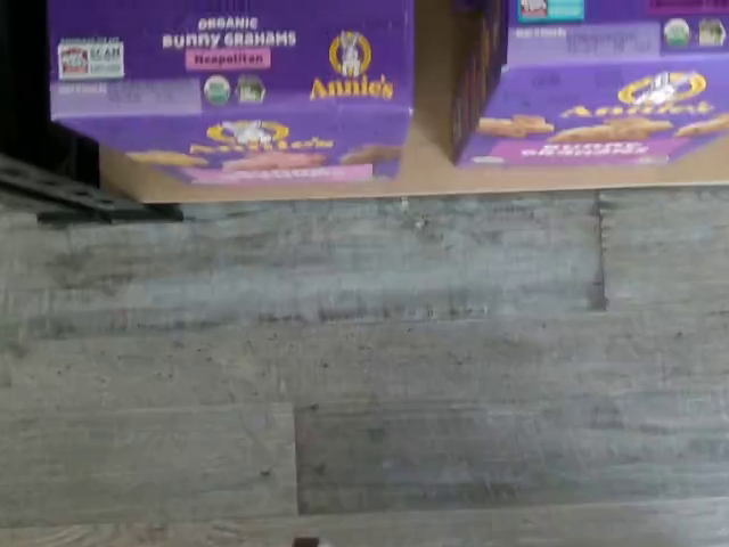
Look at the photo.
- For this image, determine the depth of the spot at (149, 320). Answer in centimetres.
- Approximately 53.0 centimetres
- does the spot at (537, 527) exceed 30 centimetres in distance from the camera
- Yes
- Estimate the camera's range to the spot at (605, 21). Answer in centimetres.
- Approximately 25.5 centimetres
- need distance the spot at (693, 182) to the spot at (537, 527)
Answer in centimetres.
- Approximately 27.0 centimetres
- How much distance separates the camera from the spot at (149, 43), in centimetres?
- Approximately 25.6 centimetres
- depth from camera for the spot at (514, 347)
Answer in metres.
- Approximately 0.521 metres
